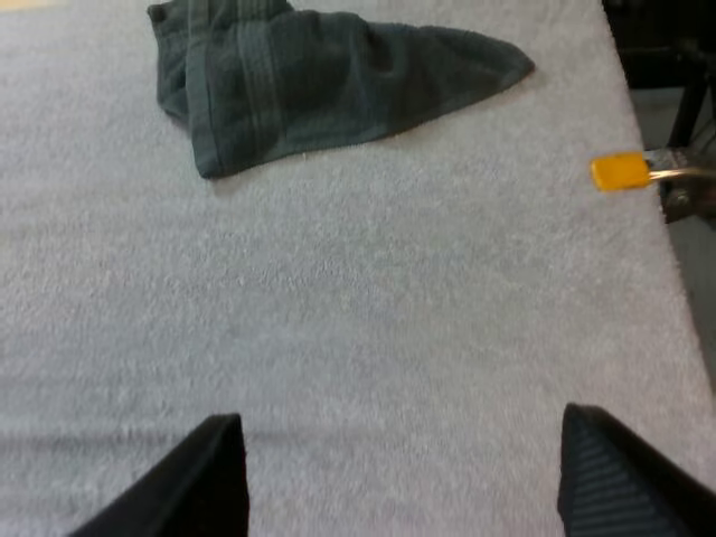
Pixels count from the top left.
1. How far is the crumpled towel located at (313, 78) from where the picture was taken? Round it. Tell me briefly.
Looks like 52 cm.
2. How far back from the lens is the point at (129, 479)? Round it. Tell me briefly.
It's roughly 41 cm from the lens.
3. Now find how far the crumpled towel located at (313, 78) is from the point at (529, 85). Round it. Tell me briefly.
The distance is about 17 cm.
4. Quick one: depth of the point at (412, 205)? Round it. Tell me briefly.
It's about 50 cm away.
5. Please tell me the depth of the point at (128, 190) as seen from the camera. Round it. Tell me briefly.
The depth is 53 cm.
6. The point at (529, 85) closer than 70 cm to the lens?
yes
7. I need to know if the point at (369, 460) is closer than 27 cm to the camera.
no
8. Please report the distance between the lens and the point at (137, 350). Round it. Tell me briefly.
Estimated at 46 cm.
